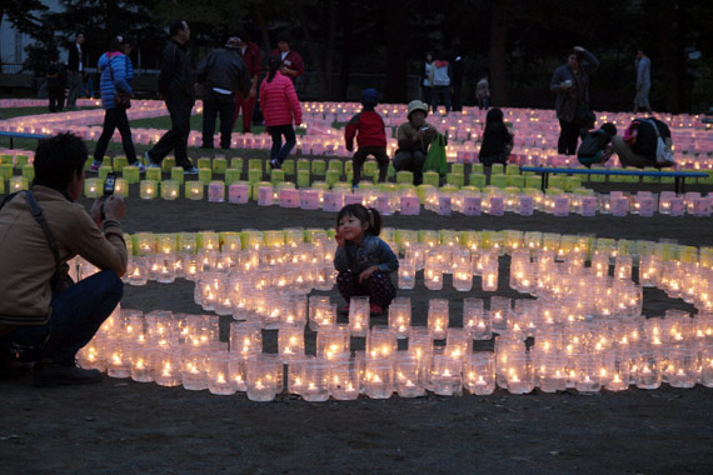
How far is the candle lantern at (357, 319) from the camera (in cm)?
850.8
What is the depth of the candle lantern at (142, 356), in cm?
710.2
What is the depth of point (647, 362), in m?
7.281
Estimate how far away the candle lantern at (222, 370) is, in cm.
687.5
